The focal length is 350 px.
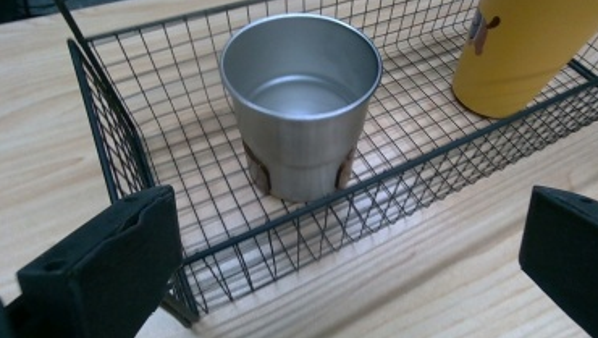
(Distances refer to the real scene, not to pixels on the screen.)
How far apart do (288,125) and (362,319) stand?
11.1 cm

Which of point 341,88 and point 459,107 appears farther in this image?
point 459,107

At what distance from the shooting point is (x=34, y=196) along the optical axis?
8.84 inches

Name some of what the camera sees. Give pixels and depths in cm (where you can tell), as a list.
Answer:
- yellow cup (530, 44): 20.4 cm
- black wire basket (125, 152)
- steel cup (299, 104): 24.0 cm

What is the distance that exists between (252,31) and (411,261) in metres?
0.16

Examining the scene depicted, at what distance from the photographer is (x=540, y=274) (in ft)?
0.25

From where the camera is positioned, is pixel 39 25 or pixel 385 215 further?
pixel 39 25

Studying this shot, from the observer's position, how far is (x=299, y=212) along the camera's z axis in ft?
0.43

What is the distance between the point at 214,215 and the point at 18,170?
135 millimetres

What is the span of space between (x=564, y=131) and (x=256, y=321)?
10.29 inches

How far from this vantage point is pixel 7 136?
25.1 cm

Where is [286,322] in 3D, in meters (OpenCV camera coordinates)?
(-0.006, 0.081, 0.184)

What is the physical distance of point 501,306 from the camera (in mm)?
187

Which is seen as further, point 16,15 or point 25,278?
point 16,15

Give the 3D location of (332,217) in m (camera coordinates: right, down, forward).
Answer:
(0.021, 0.030, 0.218)

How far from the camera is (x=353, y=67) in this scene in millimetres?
201

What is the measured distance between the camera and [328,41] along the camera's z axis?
202 millimetres

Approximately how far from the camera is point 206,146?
247mm
